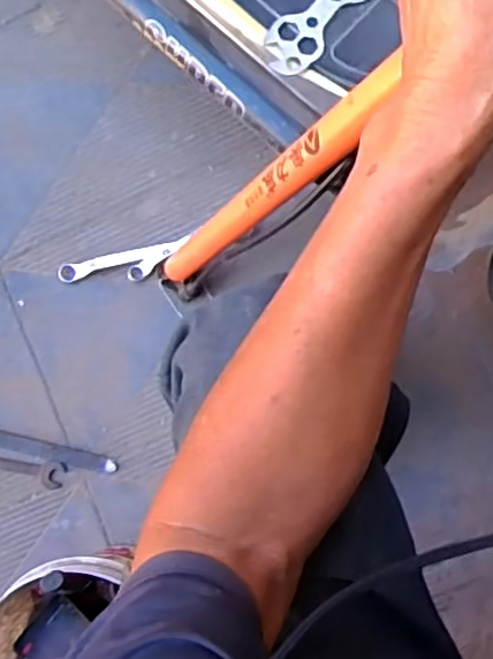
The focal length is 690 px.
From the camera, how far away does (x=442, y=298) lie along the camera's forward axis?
33.78 inches

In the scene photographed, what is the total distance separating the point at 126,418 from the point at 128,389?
39 millimetres

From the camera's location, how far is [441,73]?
26.9 cm

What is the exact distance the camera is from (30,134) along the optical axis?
93.4cm

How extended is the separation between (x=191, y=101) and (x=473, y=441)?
55.3cm

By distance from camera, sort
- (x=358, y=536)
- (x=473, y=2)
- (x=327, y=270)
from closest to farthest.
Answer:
(x=473, y=2) < (x=327, y=270) < (x=358, y=536)

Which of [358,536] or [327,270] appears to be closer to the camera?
[327,270]

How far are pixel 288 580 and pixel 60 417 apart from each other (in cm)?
61.6

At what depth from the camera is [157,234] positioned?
89.3 cm

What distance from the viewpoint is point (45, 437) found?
2.944 ft

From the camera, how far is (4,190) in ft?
3.043

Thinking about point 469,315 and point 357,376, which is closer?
point 357,376

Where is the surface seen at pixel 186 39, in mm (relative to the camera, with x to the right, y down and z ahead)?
(-54, -258, 629)

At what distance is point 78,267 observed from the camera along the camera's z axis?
90.1 cm

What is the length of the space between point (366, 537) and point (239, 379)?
0.146 metres

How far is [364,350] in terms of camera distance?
0.308m

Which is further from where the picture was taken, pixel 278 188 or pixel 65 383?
pixel 65 383

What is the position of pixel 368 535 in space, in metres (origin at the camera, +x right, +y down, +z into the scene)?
(0.071, 0.120, 0.399)

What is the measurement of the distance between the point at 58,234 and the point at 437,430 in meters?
0.549

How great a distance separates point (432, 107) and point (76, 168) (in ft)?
2.367

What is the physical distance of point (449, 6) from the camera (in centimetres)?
26.1

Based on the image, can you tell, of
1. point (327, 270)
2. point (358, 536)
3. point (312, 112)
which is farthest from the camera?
point (312, 112)

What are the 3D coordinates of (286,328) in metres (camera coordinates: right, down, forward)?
(0.017, 0.000, 0.304)
